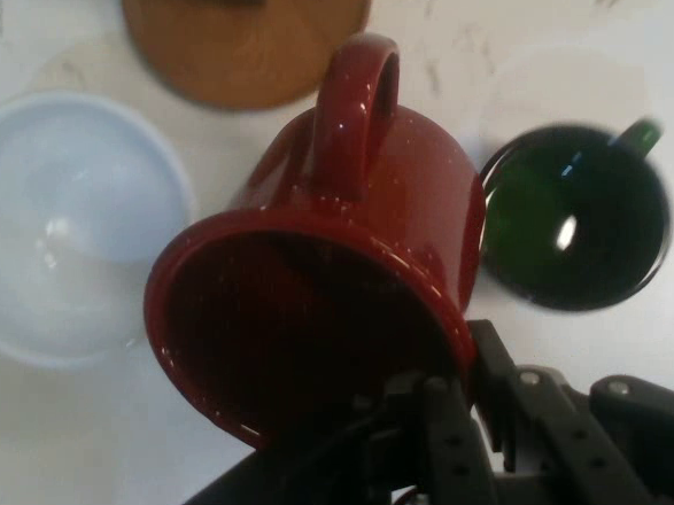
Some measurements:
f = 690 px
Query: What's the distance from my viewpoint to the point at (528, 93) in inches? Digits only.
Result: 15.8
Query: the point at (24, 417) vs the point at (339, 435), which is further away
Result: point at (24, 417)
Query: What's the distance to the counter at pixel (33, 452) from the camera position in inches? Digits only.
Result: 16.9
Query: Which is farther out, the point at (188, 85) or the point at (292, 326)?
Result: point at (188, 85)
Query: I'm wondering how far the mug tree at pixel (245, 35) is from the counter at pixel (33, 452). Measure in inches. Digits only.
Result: 11.1
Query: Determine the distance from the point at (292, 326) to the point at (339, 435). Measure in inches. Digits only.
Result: 4.0
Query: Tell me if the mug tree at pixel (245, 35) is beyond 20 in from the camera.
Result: No.
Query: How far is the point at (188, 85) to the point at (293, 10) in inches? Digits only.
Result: 2.9
